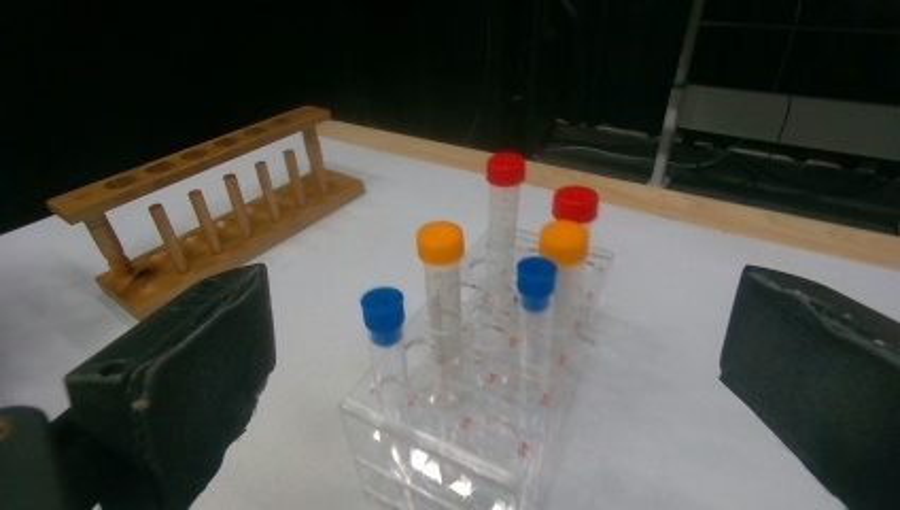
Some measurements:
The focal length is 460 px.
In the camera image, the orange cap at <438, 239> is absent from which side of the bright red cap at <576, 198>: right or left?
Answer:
Right.
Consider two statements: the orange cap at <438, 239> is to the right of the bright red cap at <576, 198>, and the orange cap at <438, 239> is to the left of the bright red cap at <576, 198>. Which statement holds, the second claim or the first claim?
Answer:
The second claim.
